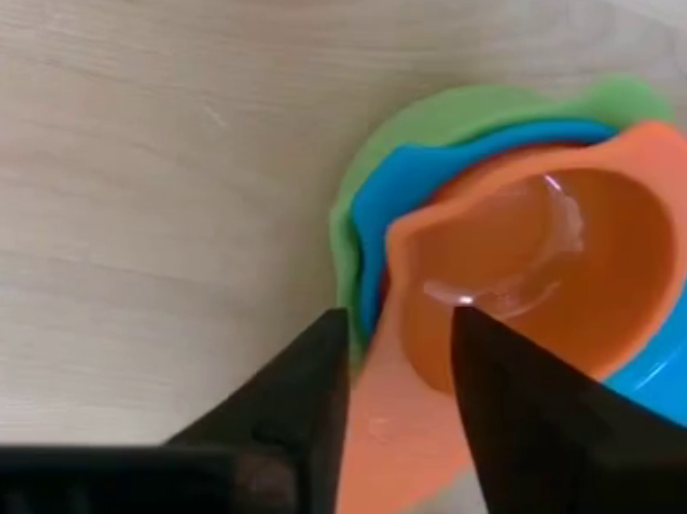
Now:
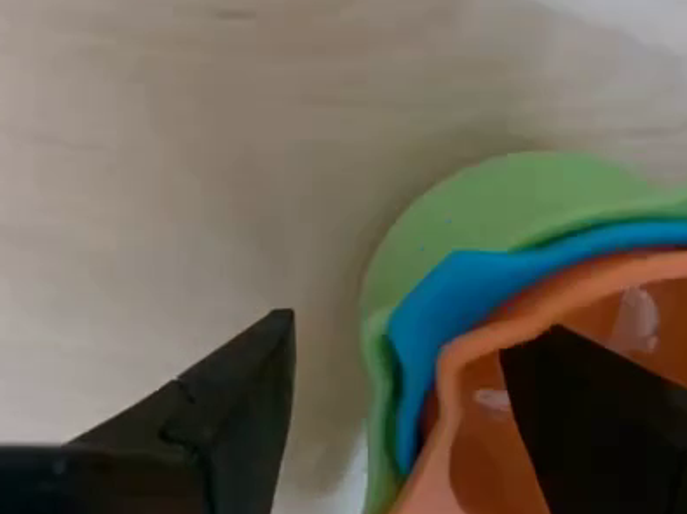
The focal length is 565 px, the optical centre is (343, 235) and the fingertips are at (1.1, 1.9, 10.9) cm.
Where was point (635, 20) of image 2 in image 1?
out of view
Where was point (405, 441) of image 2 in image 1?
[367, 307]
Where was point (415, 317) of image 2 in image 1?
[370, 199]
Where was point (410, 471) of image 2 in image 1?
[372, 333]
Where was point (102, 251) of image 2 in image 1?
[126, 171]
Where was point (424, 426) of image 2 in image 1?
[382, 294]
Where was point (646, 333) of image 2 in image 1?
[574, 237]
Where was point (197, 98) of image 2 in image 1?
[210, 38]
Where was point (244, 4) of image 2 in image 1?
out of view
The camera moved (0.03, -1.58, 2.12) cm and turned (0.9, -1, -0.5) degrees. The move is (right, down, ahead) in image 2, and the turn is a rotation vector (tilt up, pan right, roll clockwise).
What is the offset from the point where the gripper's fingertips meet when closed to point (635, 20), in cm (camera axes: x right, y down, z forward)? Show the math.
Match in image 1: out of view, so can't triangulate
Depth ≈ 10.1 cm
Right of the camera = (x − centre x) × depth ÷ focal length = (635 − 343) × 10.1 ÷ 565 = 5.2 cm
Down from the camera = (y − centre y) × depth ÷ focal length = (20 − 235) × 10.1 ÷ 565 = -3.8 cm
From the fingertips = (right, down, depth) − fingertips = (5.2, -3.8, 10.1) − (1.1, 1.9, 10.9) = (4.1, -5.7, -0.8) cm
Between the fingers? no
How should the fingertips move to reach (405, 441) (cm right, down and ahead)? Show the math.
Match in image 1: (367, 307)
Lens distortion: small
With the camera's turn undone = (367, 307) rotated by (-0.9, 1, 0.5) degrees = (376, 316)
Shift in y = 316 − 441 = -125 px
Pixels from centre = 316 − 235 = 81 px
Depth = (focal length × move down − pixels from centre × move ahead) ÷ shift = (565 × (-1.58) − 81 × 2.12) ÷ (-125) = (-892.7 − 171.72) ÷ (-125) = -1064.42 ÷ (-125) = 8.5 cm
Right of the camera = (x − centre x) × depth ÷ focal length = (405 − 343) × 8.5 ÷ 565 = 0.9 cm
Down from the camera = (y − centre y) × depth ÷ focal length = (441 − 235) × 8.5 ÷ 565 = 3.1 cm
From the fingertips = (right, down, depth) − fingertips = (0.9, 3.1, 8.5) − (1.1, 1.9, 10.9) = (-0.2, 1.2, -2.4) cm
Between the fingers? maybe
